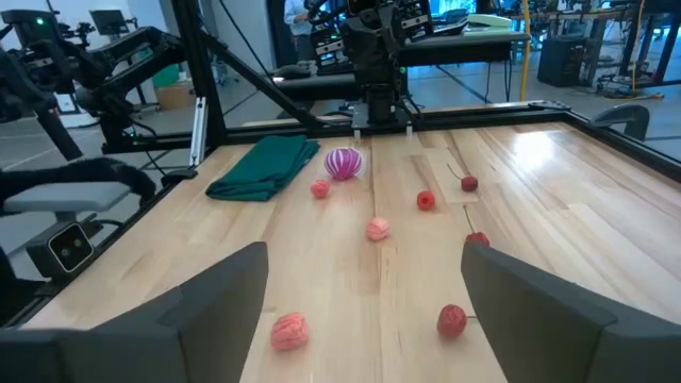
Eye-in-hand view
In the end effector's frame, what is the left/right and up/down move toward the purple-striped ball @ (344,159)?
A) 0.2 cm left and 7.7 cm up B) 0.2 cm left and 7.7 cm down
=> B
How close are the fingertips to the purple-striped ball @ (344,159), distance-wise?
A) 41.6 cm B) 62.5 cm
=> A
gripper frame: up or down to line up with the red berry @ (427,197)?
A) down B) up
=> A
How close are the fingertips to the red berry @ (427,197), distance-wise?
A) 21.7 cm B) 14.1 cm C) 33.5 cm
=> C
